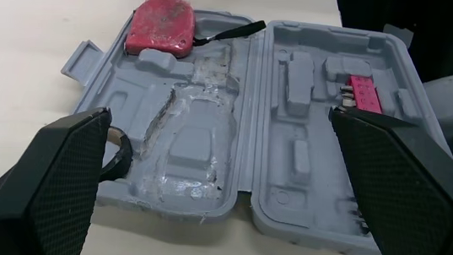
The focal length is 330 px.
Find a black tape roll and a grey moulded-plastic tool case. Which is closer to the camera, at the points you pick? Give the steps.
Black tape roll: at (116, 168), depth ≈ 20.4 cm
Grey moulded-plastic tool case: at (225, 121), depth ≈ 24.9 cm
Compare the depths: 20.4 < 24.9
Closer to the camera: black tape roll
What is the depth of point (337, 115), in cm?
10.0
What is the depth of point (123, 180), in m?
0.205
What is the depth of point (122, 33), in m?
0.301
